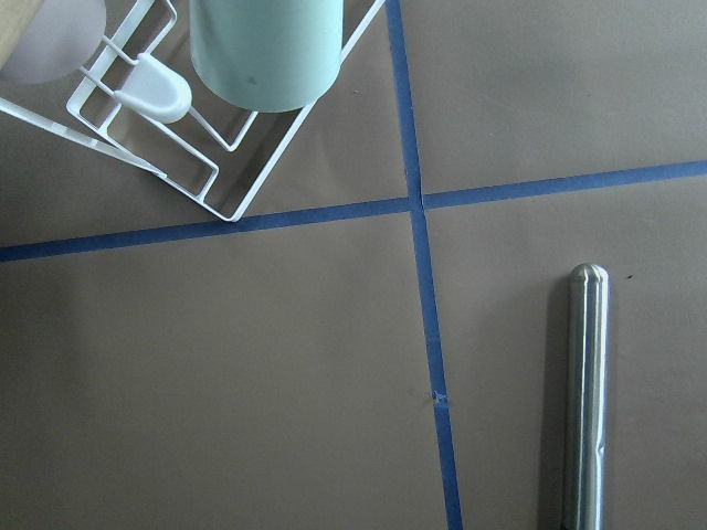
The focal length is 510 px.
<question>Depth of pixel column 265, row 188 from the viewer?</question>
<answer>34.4 centimeters</answer>
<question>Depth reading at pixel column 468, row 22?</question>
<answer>33.9 centimeters</answer>
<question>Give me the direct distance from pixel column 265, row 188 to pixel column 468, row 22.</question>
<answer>17.4 centimeters</answer>
